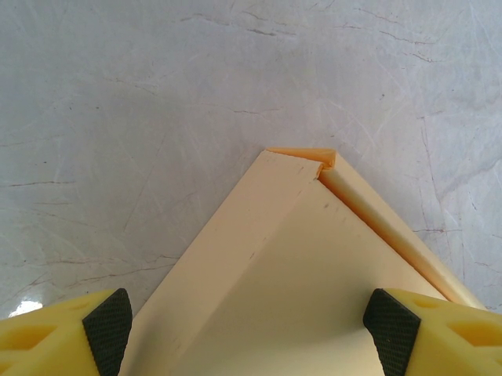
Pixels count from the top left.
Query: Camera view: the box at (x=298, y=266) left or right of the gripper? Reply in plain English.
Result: Pretty sure it's right.
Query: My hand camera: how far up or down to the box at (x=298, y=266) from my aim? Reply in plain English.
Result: About 2.0 centimetres up.
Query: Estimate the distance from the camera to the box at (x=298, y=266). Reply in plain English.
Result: Around 7.8 centimetres.
